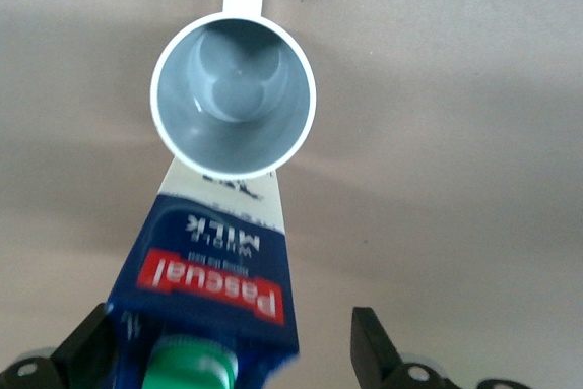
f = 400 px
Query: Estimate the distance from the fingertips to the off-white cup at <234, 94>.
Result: 17.5 centimeters.
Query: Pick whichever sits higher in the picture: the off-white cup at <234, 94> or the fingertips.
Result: The off-white cup at <234, 94>.
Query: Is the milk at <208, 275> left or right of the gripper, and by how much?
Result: Left 0.9 centimeters.
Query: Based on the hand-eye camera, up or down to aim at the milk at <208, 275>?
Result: Up.
